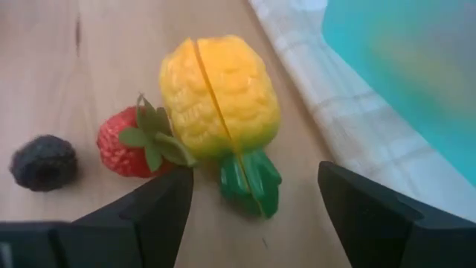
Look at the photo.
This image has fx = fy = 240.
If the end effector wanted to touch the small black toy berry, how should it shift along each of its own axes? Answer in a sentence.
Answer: In gripper coordinates, the offset from the fingertips to the small black toy berry is 9.3 cm to the left, 0.6 cm up and 0.7 cm back.
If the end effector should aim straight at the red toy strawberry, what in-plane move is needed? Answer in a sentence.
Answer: In its own frame, the gripper should go toward the red toy strawberry by 5.0 cm to the left and 1.4 cm up.
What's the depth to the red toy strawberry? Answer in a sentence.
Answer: The photo places the red toy strawberry at a depth of 9.8 cm.
